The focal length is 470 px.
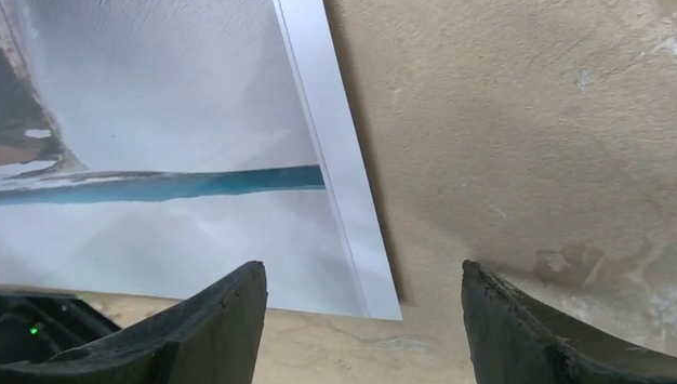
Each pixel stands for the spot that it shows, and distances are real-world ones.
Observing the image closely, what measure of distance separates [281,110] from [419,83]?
0.047 metres

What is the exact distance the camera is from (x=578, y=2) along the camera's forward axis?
0.107m

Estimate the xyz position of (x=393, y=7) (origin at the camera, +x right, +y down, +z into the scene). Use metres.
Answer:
(0.015, -0.051, 0.128)

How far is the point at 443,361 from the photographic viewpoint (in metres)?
0.178

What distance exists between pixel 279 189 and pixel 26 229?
18.6 cm

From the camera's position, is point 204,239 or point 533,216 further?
point 204,239

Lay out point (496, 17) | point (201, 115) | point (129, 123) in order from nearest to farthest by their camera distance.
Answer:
1. point (496, 17)
2. point (201, 115)
3. point (129, 123)

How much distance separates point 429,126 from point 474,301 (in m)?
0.052

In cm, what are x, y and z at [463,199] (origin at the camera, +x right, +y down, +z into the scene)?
(3.9, 0.2, 14.4)

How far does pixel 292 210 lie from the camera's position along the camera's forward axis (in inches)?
6.80

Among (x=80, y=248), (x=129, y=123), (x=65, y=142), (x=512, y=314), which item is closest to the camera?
(x=512, y=314)

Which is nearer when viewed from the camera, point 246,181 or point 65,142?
point 246,181

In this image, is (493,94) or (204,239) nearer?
(493,94)

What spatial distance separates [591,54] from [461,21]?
33mm

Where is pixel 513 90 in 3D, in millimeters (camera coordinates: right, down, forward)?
(47, -27, 123)

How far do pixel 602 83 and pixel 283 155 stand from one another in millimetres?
100

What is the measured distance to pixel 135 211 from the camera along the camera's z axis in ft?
0.715

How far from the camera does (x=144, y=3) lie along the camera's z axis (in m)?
0.162

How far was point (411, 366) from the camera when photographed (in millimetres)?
187

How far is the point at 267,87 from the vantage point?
15.4 cm

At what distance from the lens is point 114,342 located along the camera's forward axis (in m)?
0.085

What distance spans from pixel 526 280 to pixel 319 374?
4.47 inches

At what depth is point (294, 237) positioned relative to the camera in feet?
0.584
